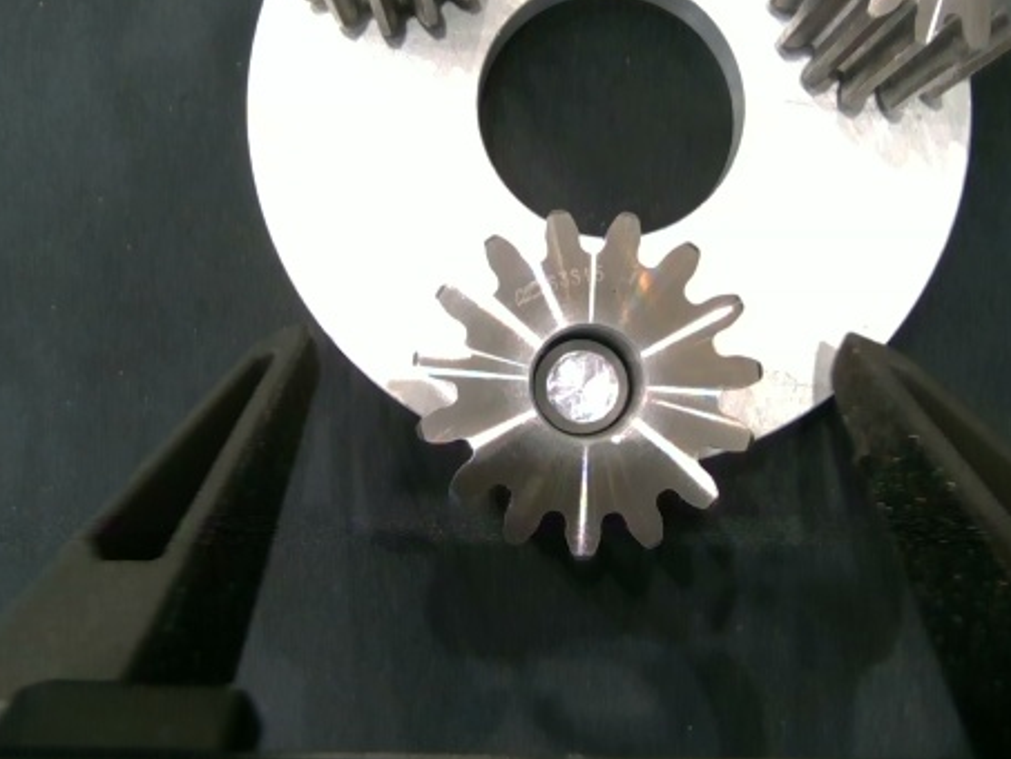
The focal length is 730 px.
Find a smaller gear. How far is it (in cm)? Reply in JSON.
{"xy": [592, 376], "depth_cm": 10.6}
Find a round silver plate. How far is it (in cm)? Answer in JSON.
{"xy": [820, 226], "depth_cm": 13.9}
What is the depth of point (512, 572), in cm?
14.5
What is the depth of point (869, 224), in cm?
13.9
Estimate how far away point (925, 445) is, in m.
0.097
